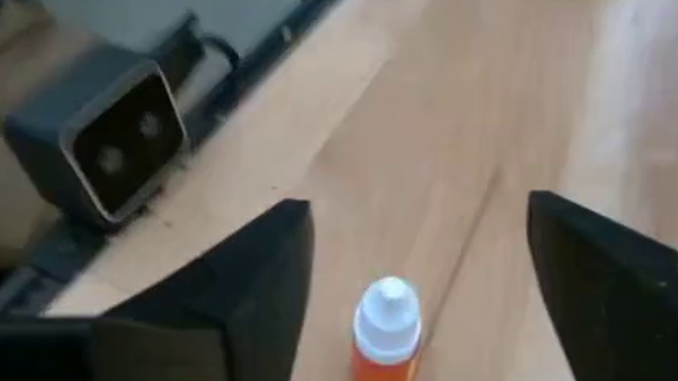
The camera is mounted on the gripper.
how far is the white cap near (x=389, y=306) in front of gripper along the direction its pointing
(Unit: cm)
1.1 centimetres
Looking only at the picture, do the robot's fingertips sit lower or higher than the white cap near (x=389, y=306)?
higher
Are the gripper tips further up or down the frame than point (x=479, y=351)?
up
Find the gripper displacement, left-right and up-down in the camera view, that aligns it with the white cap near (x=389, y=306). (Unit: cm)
0.6 centimetres to the left / 3.4 centimetres down
